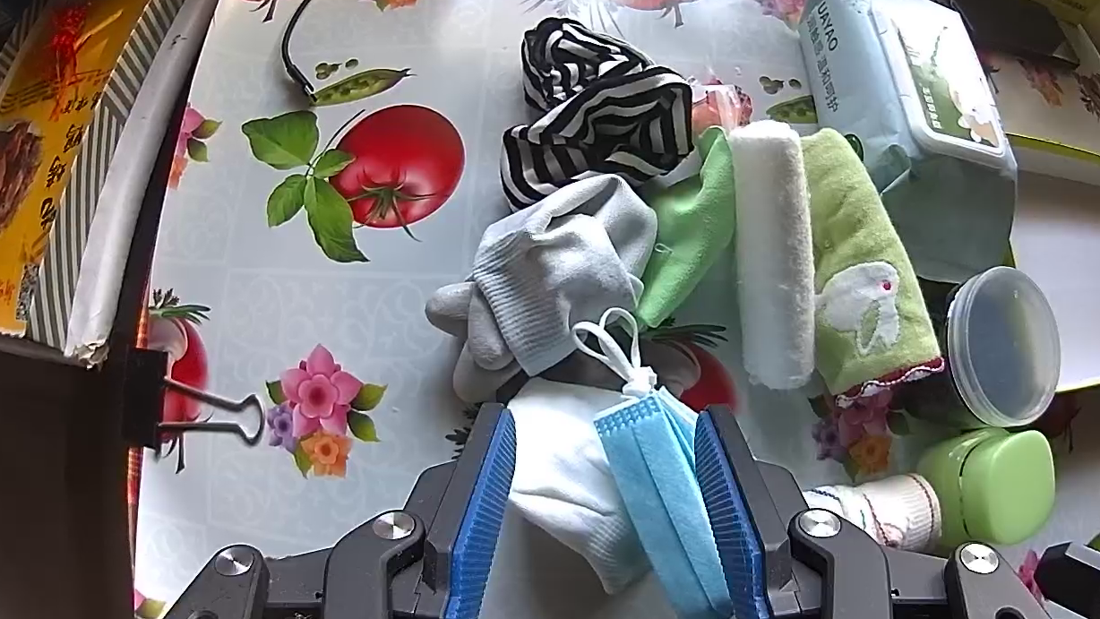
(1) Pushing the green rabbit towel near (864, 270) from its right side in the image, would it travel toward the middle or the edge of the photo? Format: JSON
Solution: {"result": "the middle"}
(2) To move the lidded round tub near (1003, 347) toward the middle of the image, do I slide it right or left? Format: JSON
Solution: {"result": "left"}
